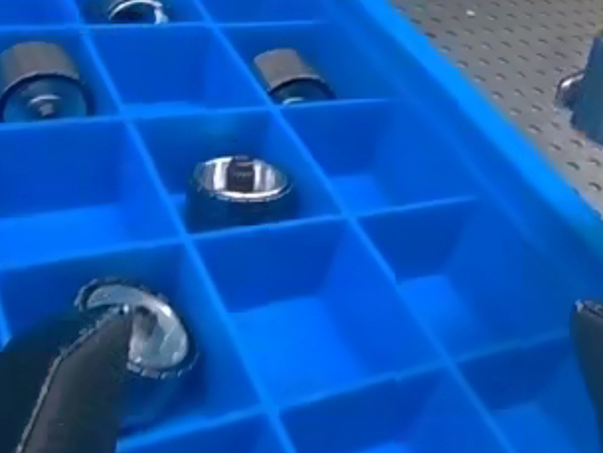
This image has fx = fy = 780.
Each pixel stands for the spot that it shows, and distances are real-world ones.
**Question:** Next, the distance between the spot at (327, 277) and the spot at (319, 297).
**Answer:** 8 mm.

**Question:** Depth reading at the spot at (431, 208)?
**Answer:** 245 mm.

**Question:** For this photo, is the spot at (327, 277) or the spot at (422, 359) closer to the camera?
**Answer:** The spot at (422, 359).

